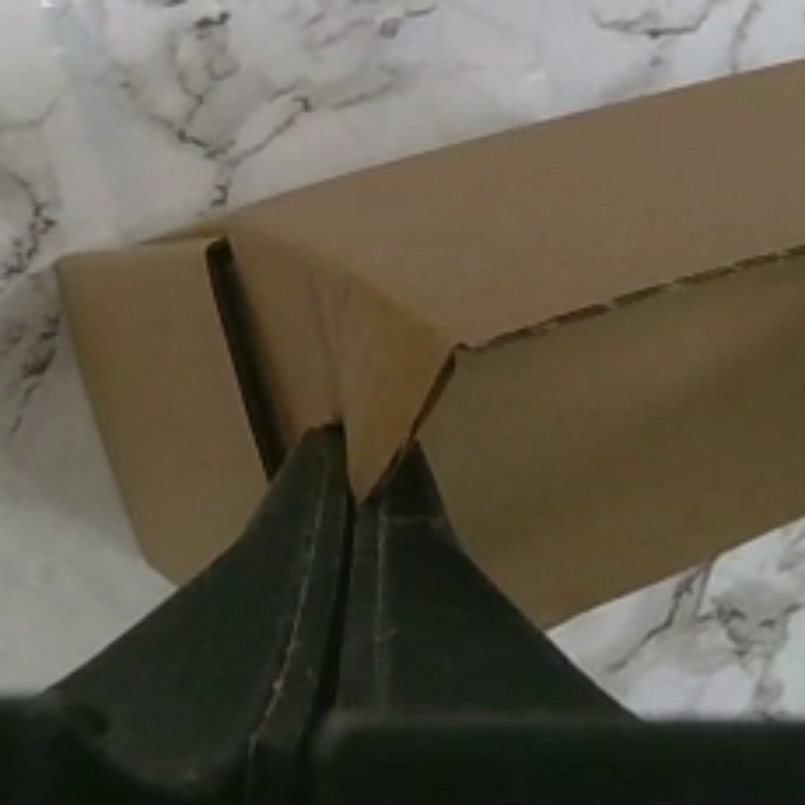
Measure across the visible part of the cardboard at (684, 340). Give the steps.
Actual size ≈ 6.3 cm
Opposite edges: (620, 107), (740, 539)
Size in the image = √((740 - 620)² + (539 - 107)²) = 448 px
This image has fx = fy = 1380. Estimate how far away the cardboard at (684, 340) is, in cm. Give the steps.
Depth = focal length × actual size / size in the image = 1380 × 6.3 / 448 = 19.4 cm
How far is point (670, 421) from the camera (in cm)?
18.4
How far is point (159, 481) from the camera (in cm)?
22.8
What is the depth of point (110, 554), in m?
0.26
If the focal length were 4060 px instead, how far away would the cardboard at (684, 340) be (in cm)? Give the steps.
Depth = focal length × actual size / size in the image = 4060 × 6.3 / 448 = 57.1 cm
